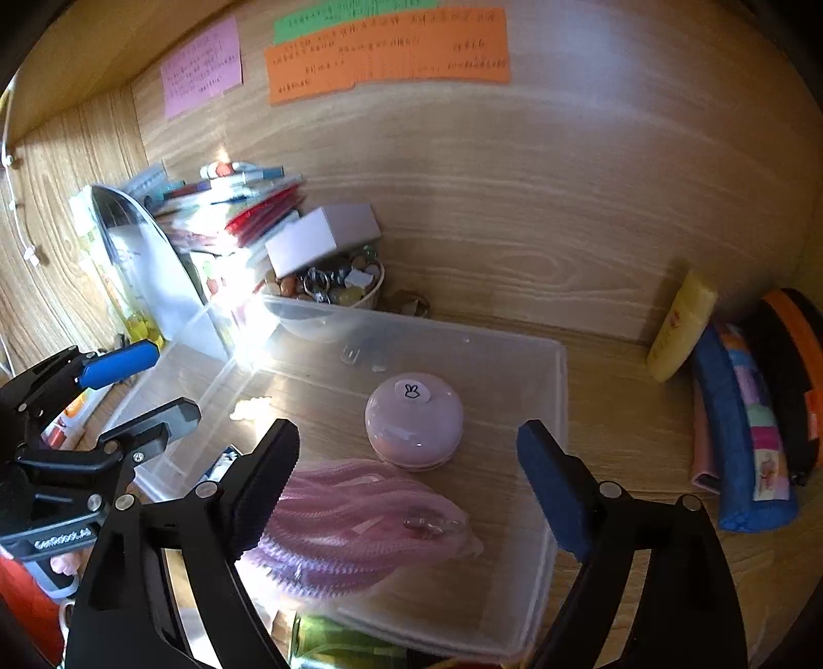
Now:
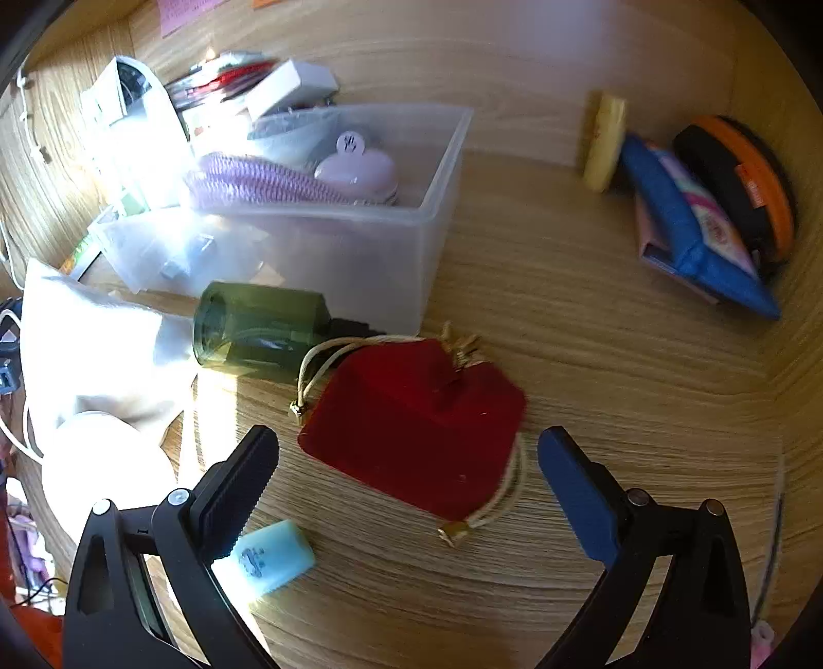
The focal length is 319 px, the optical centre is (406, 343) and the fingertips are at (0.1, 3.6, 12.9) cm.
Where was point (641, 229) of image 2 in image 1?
[698, 444]
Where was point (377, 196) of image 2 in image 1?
[442, 458]
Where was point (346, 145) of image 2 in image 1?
[407, 392]
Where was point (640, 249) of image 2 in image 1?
[693, 474]
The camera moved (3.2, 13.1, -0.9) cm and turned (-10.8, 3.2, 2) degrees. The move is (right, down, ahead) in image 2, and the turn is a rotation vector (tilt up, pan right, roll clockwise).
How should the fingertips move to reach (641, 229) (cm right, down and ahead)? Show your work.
Match in image 1: (698, 444)
Lens distortion: too large to triangulate
Depth ≈ 19.1 cm
Right of the camera ≈ 18.7 cm
Down from the camera ≈ -9.0 cm
From the fingertips = (right, down, depth) - fingertips = (18.7, -9.0, 19.1) - (0.1, 3.6, 12.9) = (18.6, -12.6, 6.2) cm
Between the fingers? no
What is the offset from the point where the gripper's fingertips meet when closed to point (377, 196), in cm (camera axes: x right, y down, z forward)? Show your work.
Match in image 1: (442, 458)
Lens distortion: too large to triangulate
Depth ≈ 20.1 cm
Right of the camera ≈ -2.0 cm
Down from the camera ≈ -10.0 cm
From the fingertips = (right, down, depth) - fingertips = (-2.0, -10.0, 20.1) - (0.1, 3.6, 12.9) = (-2.1, -13.6, 7.2) cm
Between the fingers? no
